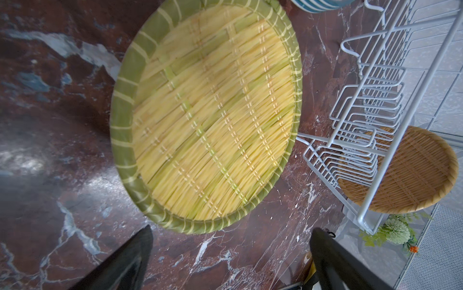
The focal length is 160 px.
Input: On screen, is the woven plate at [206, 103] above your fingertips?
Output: yes
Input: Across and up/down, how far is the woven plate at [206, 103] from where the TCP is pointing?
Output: 1.9 centimetres left, then 5.8 centimetres up
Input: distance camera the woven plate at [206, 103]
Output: 12.6 centimetres
